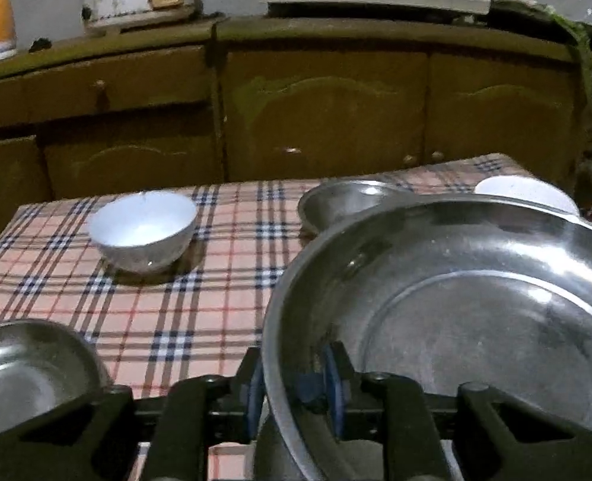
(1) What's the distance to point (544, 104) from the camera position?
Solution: 76.7 centimetres
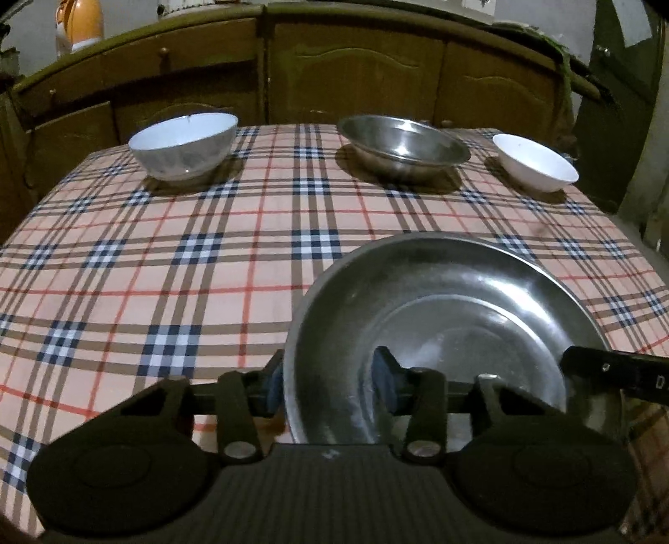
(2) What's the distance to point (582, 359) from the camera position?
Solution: 14.8 centimetres
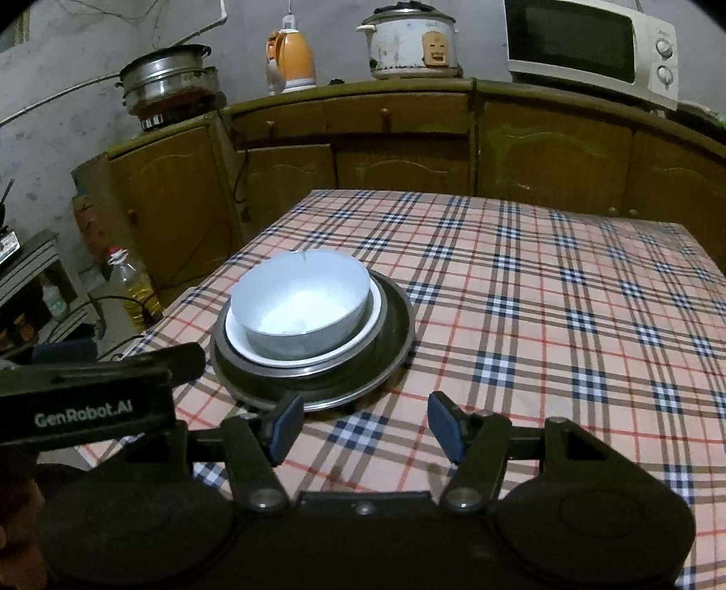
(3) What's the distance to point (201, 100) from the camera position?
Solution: 94.1 centimetres
